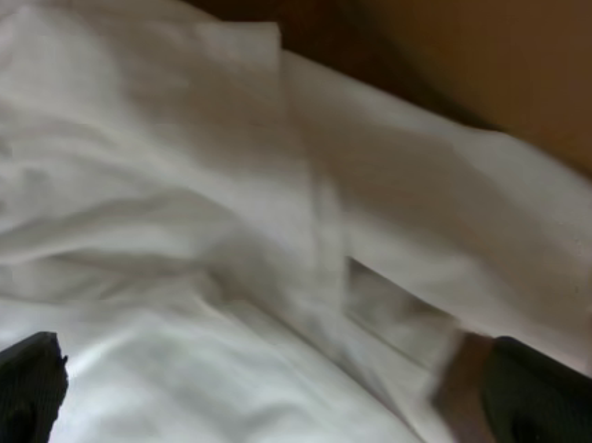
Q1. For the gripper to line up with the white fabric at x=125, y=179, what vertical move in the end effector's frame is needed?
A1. Up 0.006 m

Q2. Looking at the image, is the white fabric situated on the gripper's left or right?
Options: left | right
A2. left

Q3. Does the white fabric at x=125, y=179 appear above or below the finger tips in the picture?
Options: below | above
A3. above

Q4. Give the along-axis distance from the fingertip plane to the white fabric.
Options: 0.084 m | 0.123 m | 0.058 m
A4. 0.084 m

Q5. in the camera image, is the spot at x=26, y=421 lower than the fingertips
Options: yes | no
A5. yes

